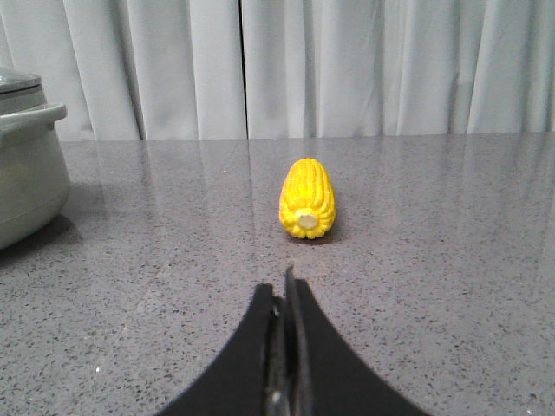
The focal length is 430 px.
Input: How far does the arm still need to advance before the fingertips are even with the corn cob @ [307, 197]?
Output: About 25.3 centimeters.
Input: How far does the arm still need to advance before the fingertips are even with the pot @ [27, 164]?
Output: About 25.4 centimeters.
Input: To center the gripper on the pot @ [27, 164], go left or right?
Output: Left.
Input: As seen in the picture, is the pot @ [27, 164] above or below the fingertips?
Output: Above.
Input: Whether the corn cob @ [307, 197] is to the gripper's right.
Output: Yep.
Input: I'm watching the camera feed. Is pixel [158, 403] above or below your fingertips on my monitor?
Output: Below.
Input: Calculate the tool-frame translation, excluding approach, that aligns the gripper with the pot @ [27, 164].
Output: 21.6 centimeters left and 3.1 centimeters down.
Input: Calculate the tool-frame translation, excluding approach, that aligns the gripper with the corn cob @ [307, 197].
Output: 2.4 centimeters right and 6.0 centimeters down.
